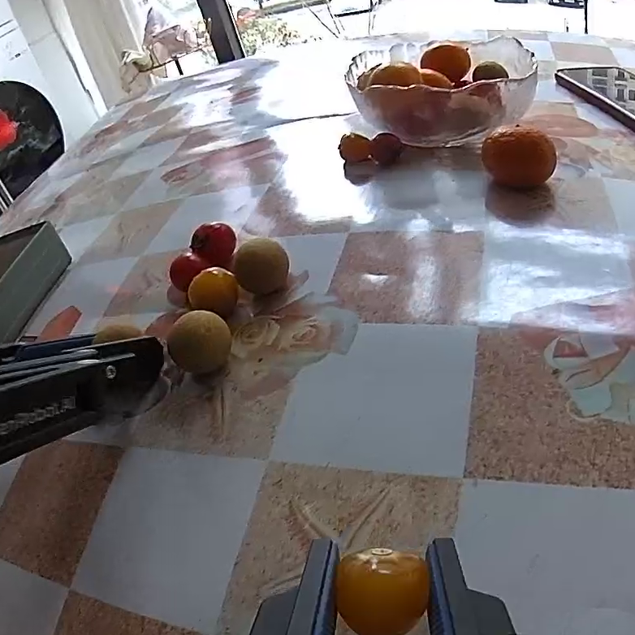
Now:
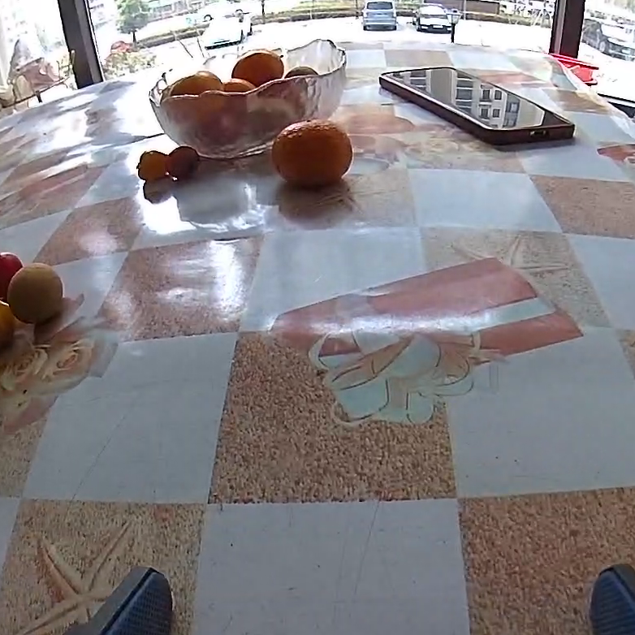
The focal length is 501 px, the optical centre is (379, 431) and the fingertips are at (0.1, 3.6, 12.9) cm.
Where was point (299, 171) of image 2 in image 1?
[509, 173]
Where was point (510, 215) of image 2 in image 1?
out of view
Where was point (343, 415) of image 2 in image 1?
[577, 411]
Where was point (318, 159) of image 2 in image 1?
[528, 164]
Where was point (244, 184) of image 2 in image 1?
[449, 177]
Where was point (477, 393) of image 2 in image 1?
out of view
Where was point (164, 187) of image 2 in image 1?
[368, 171]
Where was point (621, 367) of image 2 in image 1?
out of view
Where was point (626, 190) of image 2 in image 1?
out of view
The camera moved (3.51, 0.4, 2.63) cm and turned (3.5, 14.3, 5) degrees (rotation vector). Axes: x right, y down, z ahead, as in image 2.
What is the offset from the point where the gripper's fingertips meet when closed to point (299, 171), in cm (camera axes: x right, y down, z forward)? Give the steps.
In image 1: (509, 173)
Lens distortion: too large to triangulate
Depth by eye ≈ 21.5 cm
Right of the camera ≈ -3.9 cm
Down from the camera ≈ -12.5 cm
From the fingertips = (right, down, depth) - fingertips = (-3.9, -12.5, 21.5) - (0.1, 3.6, 12.9) = (-4.0, -16.1, 8.6) cm
Between the fingers? no
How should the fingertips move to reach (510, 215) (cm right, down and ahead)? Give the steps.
In image 1: out of view, so can't triangulate
Depth by eye ≈ 21.1 cm
Right of the camera ≈ 6.0 cm
Down from the camera ≈ -10.0 cm
From the fingertips = (right, down, depth) - fingertips = (6.0, -10.0, 21.1) - (0.1, 3.6, 12.9) = (5.9, -13.6, 8.2) cm
Between the fingers? no
